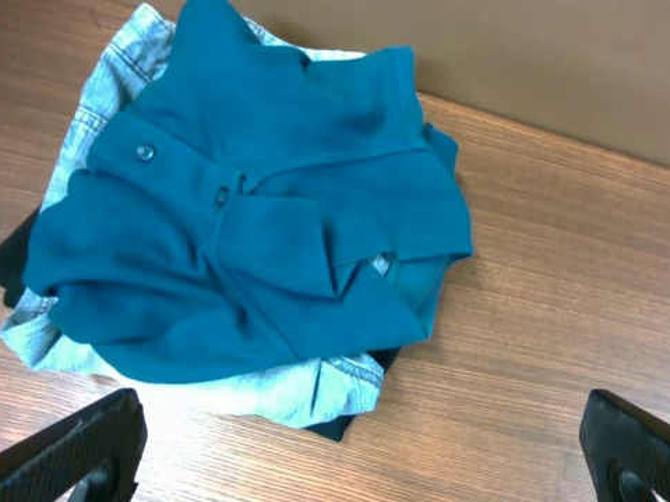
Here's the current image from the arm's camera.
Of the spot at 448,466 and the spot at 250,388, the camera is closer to the spot at 250,388.
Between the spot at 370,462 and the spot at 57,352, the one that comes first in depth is the spot at 57,352.
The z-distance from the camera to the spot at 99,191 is 0.279 meters.
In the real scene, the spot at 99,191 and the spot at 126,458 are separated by 0.225 meters, point to point.
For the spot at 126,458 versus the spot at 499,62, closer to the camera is the spot at 126,458.
